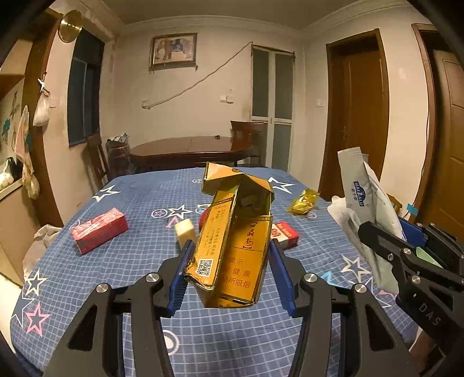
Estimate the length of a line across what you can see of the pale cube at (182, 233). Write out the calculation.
Physical span ≈ 3.2 cm
Edges: (176, 236), (194, 229)
Apparent span = sqrt((194 - 176)^2 + (236 - 229)^2) = 19 px
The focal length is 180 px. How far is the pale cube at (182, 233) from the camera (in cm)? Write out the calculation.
Depth = focal length * physical span / apparent span = 180 * 3.2 / 19 = 30.3 cm
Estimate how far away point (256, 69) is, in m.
1.867
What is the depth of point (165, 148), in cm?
124.7
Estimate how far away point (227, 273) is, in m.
0.095
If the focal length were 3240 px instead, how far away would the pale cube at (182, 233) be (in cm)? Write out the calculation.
Depth = focal length * physical span / apparent span = 3240 * 3.2 / 19 = 545.7 cm
